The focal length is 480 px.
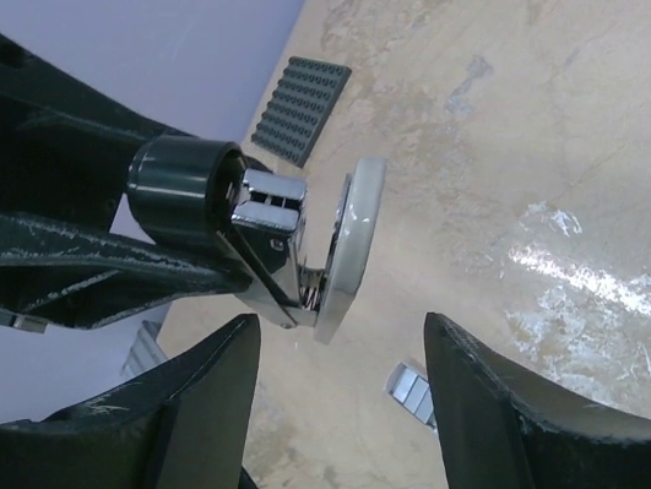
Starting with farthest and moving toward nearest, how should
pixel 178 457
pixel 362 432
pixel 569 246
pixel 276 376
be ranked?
pixel 276 376
pixel 362 432
pixel 569 246
pixel 178 457

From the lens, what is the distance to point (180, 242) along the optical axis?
0.431 feet

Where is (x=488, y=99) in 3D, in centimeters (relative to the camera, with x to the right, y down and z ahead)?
(14.0, -12.4, 41.4)

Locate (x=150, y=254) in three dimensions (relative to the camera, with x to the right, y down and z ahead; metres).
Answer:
(-0.049, 0.003, 0.136)

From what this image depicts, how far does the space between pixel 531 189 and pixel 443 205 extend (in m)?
0.08

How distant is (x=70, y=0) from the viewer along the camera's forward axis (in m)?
0.57

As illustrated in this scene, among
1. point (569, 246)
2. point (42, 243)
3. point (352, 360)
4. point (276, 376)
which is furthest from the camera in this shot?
point (276, 376)

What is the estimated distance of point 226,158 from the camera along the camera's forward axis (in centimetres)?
12.6

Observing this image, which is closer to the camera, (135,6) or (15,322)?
(15,322)

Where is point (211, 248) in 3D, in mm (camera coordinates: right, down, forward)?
(-31, 1, 131)

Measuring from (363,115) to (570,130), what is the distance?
0.23 meters

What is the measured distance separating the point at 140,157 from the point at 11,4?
0.57m

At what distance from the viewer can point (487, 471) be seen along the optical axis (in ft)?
0.27

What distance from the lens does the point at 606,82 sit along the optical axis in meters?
0.34

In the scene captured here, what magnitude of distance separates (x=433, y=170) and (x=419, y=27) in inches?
6.81

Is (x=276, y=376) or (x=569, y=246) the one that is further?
(x=276, y=376)

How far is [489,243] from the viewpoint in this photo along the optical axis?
37.2 centimetres

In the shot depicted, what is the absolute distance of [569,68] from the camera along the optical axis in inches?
14.44

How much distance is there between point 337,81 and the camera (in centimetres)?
56.6

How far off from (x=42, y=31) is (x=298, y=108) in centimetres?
30.1

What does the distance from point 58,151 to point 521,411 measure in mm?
163

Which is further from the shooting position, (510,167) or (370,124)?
(370,124)

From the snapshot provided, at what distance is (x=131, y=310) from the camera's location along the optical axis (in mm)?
168
